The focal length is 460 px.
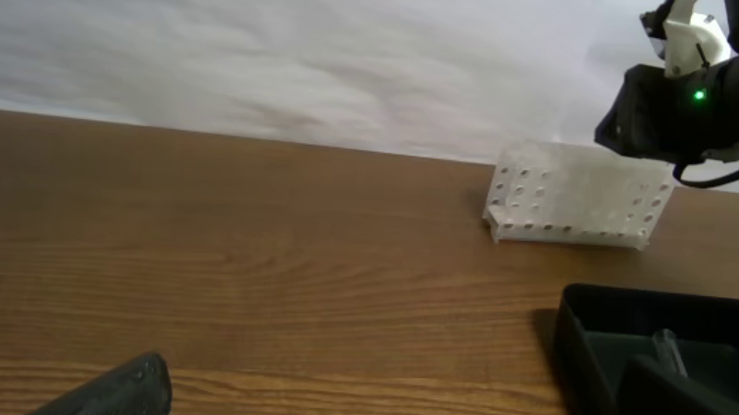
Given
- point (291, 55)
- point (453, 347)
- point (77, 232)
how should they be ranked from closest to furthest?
point (453, 347) → point (77, 232) → point (291, 55)

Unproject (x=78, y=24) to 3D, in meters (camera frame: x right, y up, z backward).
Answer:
(-0.340, 0.214, -0.553)

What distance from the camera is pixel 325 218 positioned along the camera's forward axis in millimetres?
477

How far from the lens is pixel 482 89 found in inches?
23.36

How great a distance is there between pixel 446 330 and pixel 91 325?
253 mm

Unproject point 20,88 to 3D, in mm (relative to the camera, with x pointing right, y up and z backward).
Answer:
(-436, 149, -592)

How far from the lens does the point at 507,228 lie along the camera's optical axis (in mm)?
474

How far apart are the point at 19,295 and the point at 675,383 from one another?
1.320 ft

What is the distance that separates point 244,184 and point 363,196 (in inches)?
5.22

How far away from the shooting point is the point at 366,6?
0.541 meters

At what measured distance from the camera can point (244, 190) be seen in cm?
50.7

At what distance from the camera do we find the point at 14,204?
0.433 metres

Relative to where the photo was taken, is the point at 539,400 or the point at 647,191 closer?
the point at 539,400

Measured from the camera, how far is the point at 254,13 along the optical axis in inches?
21.50

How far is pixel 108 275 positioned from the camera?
1.200 feet

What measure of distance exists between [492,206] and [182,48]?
41.4 centimetres

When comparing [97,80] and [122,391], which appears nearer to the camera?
[122,391]

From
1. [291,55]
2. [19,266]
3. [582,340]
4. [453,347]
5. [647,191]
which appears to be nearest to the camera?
[582,340]

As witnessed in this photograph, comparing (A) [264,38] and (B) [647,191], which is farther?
(A) [264,38]

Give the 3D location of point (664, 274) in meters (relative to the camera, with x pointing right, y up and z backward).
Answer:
(0.307, -0.069, -0.460)

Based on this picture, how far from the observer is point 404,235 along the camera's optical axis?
46.4 centimetres

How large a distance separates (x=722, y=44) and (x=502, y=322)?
0.270 meters

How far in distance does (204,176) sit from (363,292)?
0.818 feet
